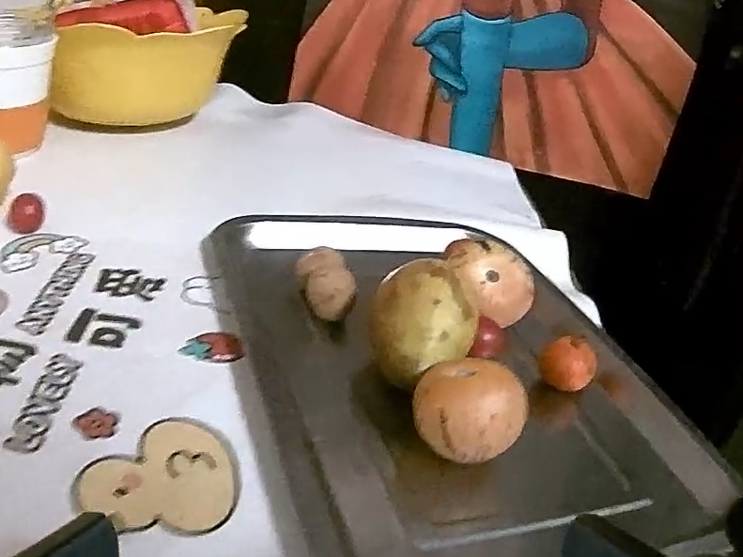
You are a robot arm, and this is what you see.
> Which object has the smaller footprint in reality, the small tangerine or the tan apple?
the small tangerine
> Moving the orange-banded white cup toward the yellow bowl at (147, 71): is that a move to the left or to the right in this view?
right
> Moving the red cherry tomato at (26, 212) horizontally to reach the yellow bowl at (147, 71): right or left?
right
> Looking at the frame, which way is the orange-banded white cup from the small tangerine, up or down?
up
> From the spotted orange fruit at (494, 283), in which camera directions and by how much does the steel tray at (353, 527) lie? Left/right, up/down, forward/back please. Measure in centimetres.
7.9cm to the left, 10.2cm down and 12.0cm back
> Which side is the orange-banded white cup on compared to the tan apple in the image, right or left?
left
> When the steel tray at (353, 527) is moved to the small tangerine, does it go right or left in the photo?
right
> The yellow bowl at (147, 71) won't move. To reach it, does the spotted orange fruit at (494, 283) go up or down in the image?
up
